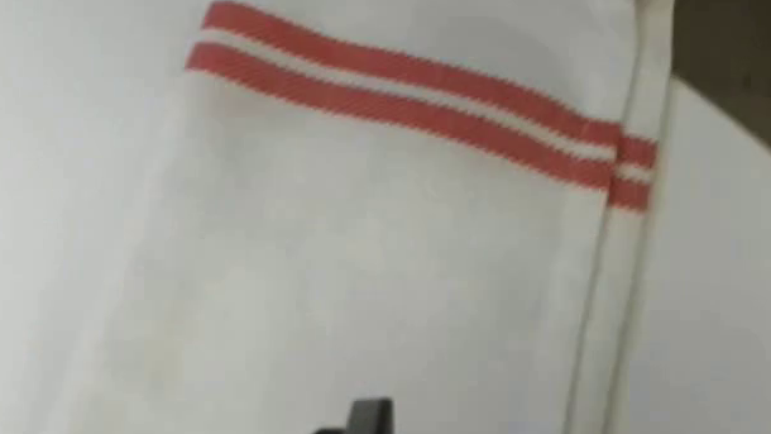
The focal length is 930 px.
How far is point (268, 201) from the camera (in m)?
0.266
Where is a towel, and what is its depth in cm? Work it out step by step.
Position in the image: (386, 249)
Edge pixels: (104, 307), (605, 424)
Size in the image = √((605 − 104)² + (424 − 307)²) = 514 px
Real size ≈ 14.2 cm
Depth = focal length × real size ÷ size in the image = 930 × 14.2 ÷ 514 = 25.7 cm
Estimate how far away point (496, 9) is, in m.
0.288
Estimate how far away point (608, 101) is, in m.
0.283
